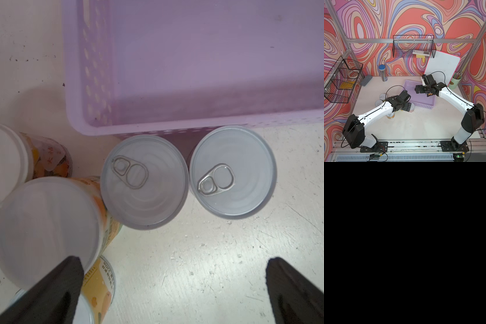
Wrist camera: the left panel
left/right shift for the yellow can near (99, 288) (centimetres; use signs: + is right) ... -6.8
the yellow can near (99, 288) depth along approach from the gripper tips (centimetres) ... 4.8
